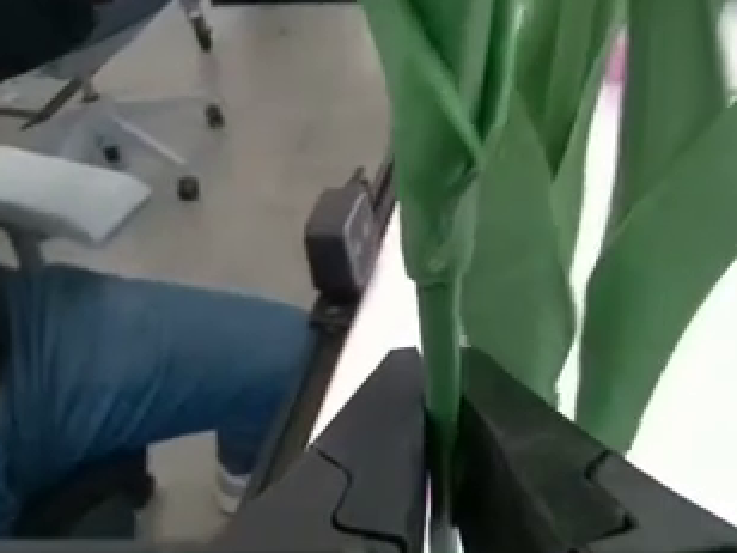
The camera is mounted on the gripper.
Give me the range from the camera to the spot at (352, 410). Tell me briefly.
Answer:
The depth is 8.3 cm.
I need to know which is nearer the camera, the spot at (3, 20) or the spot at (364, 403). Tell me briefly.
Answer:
Should be the spot at (364, 403).
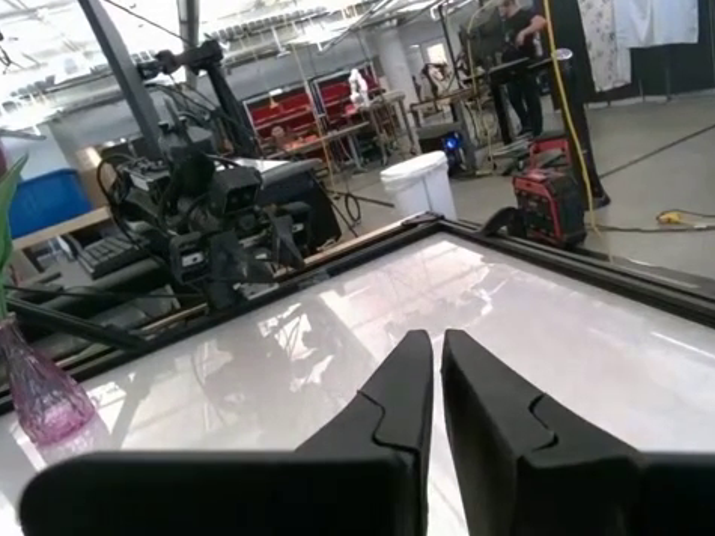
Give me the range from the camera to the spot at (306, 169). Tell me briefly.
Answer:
The depth is 138.0 cm.
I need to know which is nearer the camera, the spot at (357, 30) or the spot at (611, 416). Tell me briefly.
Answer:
Should be the spot at (611, 416).
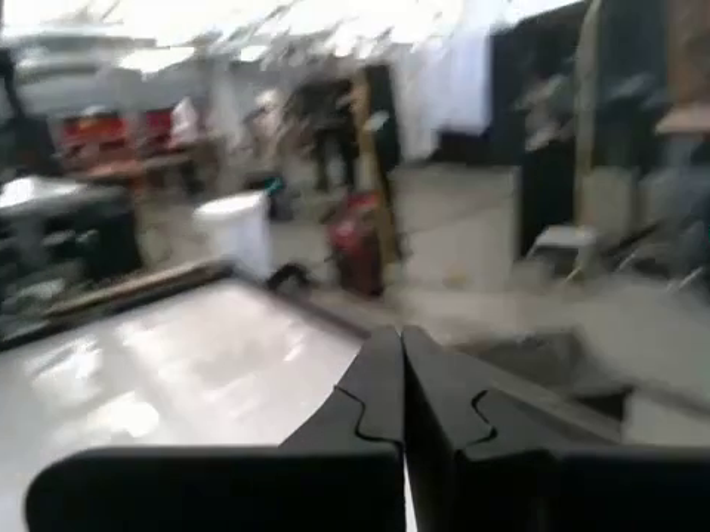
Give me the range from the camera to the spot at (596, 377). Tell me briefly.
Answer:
The depth is 88.4 cm.
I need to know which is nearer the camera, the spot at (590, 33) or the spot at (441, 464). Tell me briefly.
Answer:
Should be the spot at (441, 464).
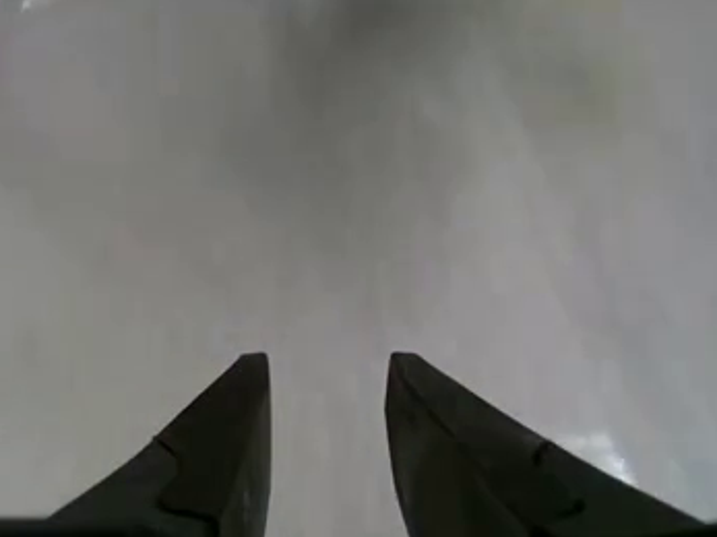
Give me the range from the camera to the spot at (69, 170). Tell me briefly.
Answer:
The depth is 31.7 cm.
